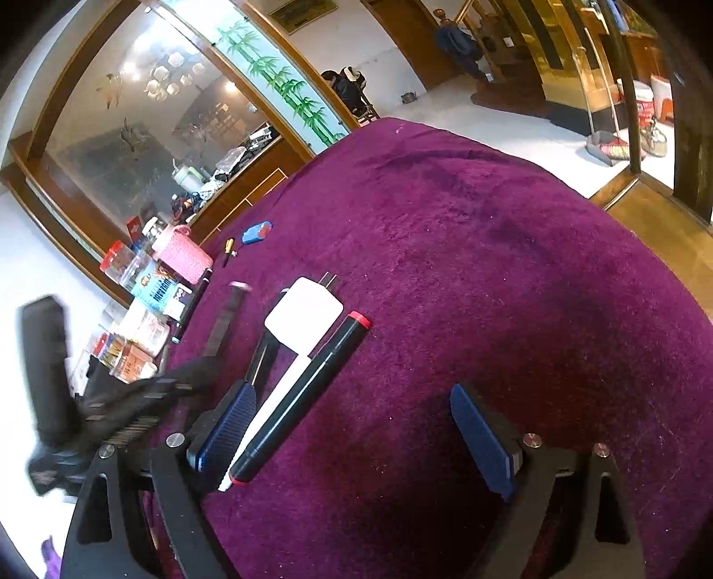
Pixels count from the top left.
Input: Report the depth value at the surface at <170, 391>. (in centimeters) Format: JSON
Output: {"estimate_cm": 14.1}
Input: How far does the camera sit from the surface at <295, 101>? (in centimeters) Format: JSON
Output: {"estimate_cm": 98.6}
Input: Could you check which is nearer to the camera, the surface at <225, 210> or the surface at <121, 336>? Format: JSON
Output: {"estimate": "surface at <121, 336>"}
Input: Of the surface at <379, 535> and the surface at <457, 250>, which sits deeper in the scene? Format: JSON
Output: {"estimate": "surface at <457, 250>"}
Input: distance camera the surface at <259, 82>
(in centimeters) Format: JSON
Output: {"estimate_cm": 87.9}
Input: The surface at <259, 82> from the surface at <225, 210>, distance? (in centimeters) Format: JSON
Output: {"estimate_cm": 64.2}
